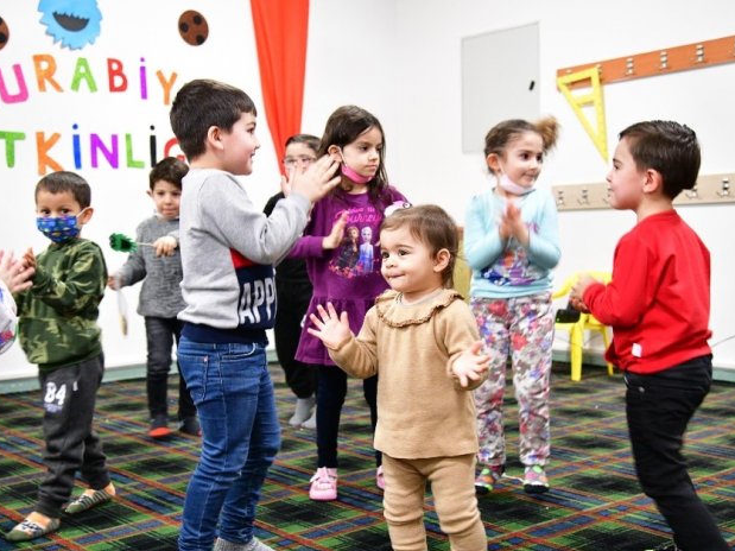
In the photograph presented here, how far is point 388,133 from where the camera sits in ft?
22.4

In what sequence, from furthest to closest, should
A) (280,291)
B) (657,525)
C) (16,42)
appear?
(16,42)
(280,291)
(657,525)

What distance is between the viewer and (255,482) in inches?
84.5

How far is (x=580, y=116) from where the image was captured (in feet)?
18.2

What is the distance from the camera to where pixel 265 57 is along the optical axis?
5951 mm

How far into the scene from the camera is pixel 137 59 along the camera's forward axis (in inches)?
211

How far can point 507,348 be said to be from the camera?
2.86 metres

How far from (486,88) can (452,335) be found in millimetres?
4591

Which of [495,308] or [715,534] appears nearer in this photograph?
[715,534]

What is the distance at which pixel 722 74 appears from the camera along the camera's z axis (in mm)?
4935

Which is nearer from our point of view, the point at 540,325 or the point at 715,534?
the point at 715,534

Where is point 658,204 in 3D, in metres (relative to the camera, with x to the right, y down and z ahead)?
(0.69, -0.17, 2.01)

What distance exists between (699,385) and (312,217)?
1.38 metres

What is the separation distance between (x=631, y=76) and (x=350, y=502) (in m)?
3.65

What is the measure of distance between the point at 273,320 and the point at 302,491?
104 cm

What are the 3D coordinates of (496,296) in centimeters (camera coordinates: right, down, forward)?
(43, 7, 282)

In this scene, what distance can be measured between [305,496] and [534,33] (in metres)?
4.05

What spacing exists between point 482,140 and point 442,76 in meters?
0.68

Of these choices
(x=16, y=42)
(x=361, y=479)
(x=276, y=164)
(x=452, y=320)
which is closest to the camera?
(x=452, y=320)

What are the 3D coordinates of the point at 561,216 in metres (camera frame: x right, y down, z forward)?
(1.32, -0.40, 5.76)

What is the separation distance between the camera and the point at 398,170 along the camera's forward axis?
6849 mm

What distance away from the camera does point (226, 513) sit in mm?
2160

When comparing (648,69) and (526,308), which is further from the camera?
(648,69)
